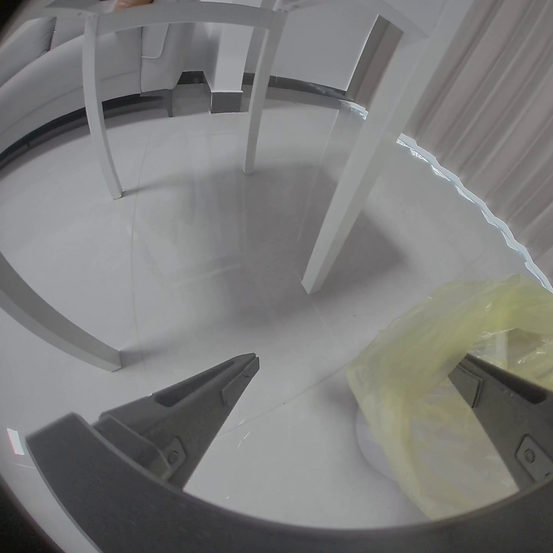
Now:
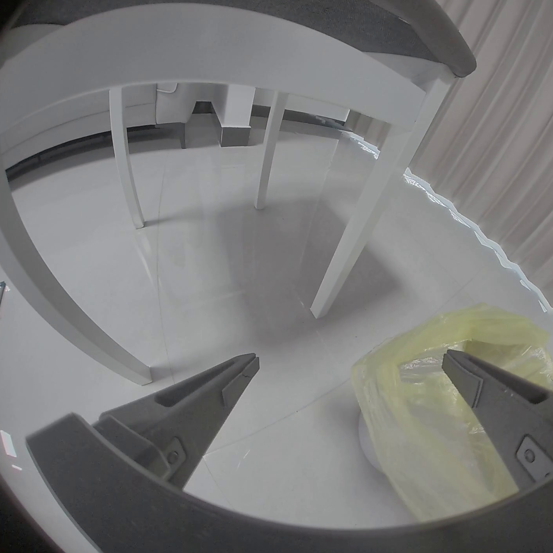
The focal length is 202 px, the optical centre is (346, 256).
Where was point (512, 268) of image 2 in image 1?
[518, 250]
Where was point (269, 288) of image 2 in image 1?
[256, 260]
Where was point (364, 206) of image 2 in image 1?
[368, 144]
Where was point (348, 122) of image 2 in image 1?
[349, 91]
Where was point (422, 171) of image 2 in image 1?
[428, 143]
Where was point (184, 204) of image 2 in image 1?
[167, 171]
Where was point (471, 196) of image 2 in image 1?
[478, 171]
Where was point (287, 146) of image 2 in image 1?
[284, 114]
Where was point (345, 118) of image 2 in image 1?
[346, 87]
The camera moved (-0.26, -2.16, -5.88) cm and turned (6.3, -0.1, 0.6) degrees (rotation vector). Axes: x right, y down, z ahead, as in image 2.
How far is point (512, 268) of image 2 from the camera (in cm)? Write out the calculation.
In image 1: (518, 250)
Lens distortion: too large to triangulate
Depth ≈ 101.8 cm
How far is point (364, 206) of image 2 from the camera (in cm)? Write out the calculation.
In image 1: (368, 144)
Lens distortion: too large to triangulate
Depth ≈ 23.2 cm
